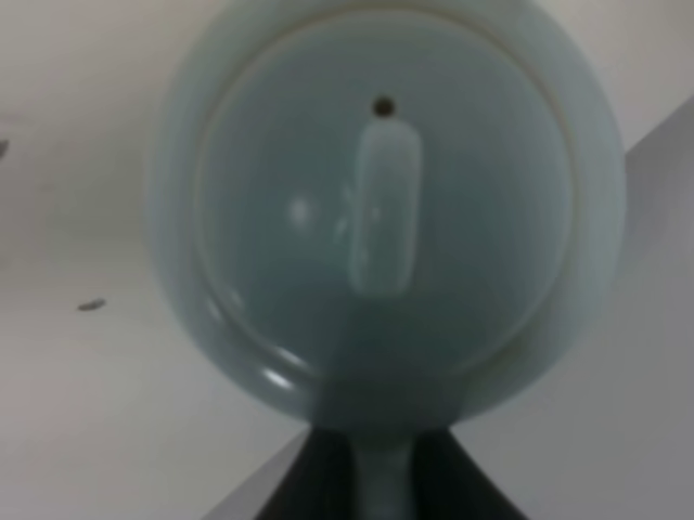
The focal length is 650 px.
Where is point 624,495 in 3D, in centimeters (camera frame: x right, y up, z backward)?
(15.4, -12.7, -36.4)

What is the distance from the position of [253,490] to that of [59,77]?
0.39m

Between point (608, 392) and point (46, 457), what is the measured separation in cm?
31.7

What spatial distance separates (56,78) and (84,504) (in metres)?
0.34

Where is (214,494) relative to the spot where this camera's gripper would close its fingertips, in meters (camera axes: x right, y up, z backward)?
(-0.106, -0.149, -0.393)

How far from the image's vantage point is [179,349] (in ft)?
1.10

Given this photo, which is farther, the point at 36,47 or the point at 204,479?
the point at 204,479

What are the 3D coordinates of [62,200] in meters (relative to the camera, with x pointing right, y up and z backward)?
(-0.099, 0.022, -0.232)

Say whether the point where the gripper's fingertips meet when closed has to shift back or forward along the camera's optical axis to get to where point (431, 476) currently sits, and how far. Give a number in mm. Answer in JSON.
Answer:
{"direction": "back", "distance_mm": 25}

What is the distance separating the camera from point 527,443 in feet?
1.23

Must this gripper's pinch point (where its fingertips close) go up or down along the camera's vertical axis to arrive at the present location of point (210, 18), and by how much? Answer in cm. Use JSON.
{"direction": "up", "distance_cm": 10.5}

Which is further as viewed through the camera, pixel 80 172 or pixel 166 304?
pixel 166 304

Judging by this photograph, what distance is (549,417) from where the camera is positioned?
372mm

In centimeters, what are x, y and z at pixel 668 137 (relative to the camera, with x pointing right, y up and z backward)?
(17.0, 6.7, -34.8)

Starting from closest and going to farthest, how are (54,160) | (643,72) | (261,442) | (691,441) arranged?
1. (54,160)
2. (643,72)
3. (691,441)
4. (261,442)

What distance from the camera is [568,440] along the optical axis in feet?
1.21

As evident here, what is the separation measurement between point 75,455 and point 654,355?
33.2cm

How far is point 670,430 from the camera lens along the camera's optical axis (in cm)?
36.0

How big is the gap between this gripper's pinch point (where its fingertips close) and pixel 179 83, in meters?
0.14

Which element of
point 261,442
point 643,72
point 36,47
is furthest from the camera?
point 261,442

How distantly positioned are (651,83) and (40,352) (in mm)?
300

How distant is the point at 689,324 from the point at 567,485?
0.366 ft

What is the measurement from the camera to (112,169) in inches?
9.02

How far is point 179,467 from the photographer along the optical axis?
1.472ft

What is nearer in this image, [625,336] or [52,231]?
[52,231]

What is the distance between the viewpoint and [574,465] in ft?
1.21

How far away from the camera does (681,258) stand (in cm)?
36.3
